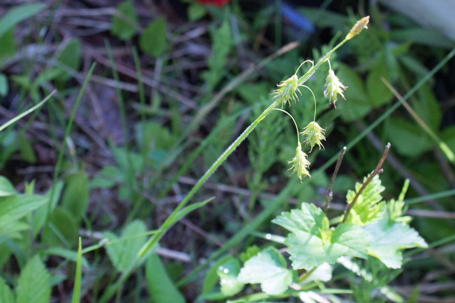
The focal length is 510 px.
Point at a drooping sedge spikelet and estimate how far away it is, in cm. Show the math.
Location: (300, 163)
Opposite edges: (298, 142), (301, 181)
Apparent span = sqrt((301 - 298)^2 + (181 - 142)^2) = 39 px
Real span ≈ 1.5 cm
Depth = focal length * real span / apparent span = 510 * 1.5 / 39 = 19.6 cm
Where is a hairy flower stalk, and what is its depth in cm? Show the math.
Location: (297, 160)
Opposite edges: (99, 301), (366, 19)
Apparent span = sqrt((366 - 99)^2 + (301 - 19)^2) = 388 px
Real span ≈ 15.3 cm
Depth = focal length * real span / apparent span = 510 * 15.3 / 388 = 20.1 cm
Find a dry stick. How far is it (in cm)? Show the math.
Location: (368, 180)
Opposite edges: (342, 222), (390, 143)
Apparent span = sqrt((390 - 342)^2 + (222 - 143)^2) = 92 px
Real span ≈ 4.2 cm
Depth = focal length * real span / apparent span = 510 * 4.2 / 92 = 23.3 cm
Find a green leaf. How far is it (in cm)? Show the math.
Location: (319, 238)
Opposite edges: (272, 221), (366, 250)
Apparent span = sqrt((366 - 272)^2 + (250 - 221)^2) = 98 px
Real span ≈ 4.5 cm
Depth = focal length * real span / apparent span = 510 * 4.5 / 98 = 23.4 cm
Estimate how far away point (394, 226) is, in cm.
25.6
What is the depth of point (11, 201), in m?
0.259
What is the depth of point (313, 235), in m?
0.238
